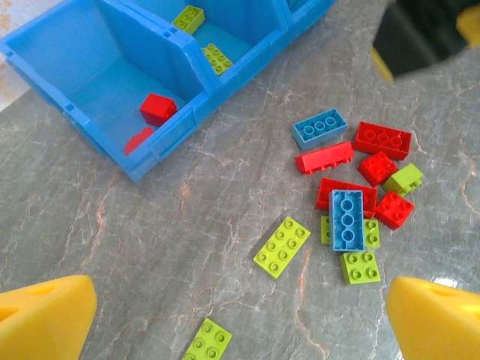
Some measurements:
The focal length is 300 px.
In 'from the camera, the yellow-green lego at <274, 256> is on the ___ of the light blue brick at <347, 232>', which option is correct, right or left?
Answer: Left.
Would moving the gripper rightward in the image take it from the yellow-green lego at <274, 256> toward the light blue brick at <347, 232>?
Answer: Yes.
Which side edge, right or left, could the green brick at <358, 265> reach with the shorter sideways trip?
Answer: Right.
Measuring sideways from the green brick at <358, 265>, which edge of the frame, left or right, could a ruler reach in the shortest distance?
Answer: Right.
